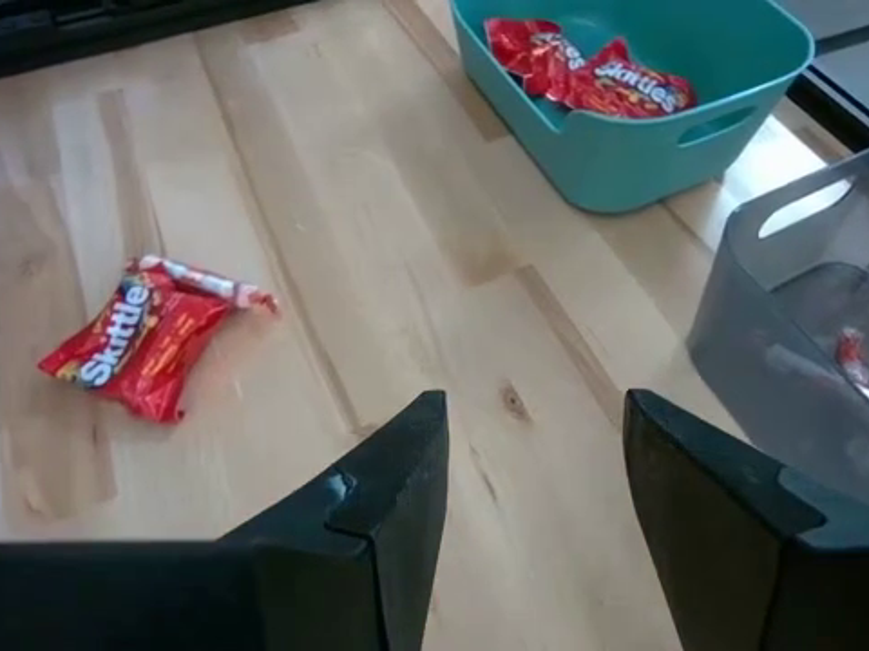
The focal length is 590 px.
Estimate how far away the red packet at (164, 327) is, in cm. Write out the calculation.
True size ~ 7.3 cm
Edges: (104, 397), (211, 274)
Size in the image = sqrt((211 - 104)**2 + (397 - 274)**2) = 163 px
Distance = focal length * true size / size in the image = 590 * 7.3 / 163 = 26.4 cm
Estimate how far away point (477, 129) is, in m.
0.376
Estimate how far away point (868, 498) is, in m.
0.214
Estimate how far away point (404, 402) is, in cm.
27.5
